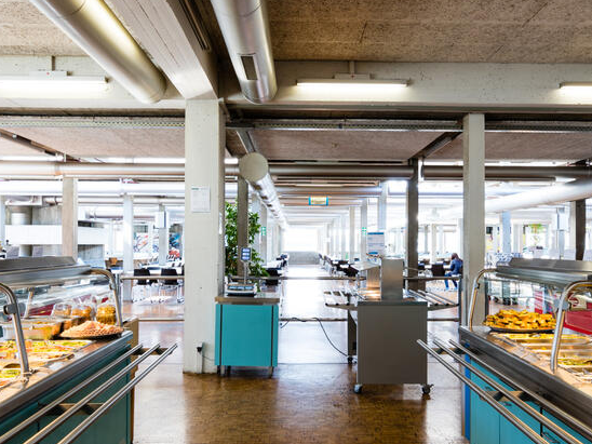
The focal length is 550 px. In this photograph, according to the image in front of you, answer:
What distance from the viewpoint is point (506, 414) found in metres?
2.41

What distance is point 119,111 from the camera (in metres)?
7.48

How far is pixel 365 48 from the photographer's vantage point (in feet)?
20.1

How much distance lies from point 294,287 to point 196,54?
48.3ft

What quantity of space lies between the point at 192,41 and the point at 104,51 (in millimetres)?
763

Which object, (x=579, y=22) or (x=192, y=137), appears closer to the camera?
(x=579, y=22)

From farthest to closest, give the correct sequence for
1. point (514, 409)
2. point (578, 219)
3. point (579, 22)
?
point (578, 219) > point (579, 22) > point (514, 409)

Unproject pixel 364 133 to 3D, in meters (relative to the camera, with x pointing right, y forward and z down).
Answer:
(1.13, 9.05, -1.44)

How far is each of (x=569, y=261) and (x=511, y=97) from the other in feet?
12.1

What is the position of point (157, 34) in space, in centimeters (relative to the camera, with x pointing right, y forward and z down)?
(-113, 458, -153)

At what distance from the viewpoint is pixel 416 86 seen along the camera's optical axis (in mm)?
6535

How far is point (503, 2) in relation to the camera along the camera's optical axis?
486 centimetres

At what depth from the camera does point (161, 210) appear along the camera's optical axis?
2359cm

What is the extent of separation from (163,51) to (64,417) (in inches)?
141

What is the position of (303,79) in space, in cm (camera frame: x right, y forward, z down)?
(9, 655, -167)

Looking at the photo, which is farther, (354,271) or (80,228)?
(80,228)

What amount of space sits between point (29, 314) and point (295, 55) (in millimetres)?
4234

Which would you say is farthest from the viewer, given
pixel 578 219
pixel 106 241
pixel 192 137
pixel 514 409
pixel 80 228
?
pixel 106 241

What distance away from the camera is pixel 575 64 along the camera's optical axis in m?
6.50

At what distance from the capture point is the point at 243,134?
29.2ft

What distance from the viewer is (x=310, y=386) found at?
234 inches

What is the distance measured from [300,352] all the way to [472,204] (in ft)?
10.6

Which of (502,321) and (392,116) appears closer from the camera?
(502,321)
